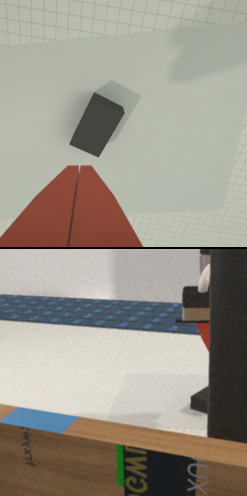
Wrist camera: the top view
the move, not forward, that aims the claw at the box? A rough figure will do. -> 0.01 metres right and 0.00 metres up, then it's aligned.
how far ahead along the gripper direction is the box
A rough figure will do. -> 0.08 metres or so.
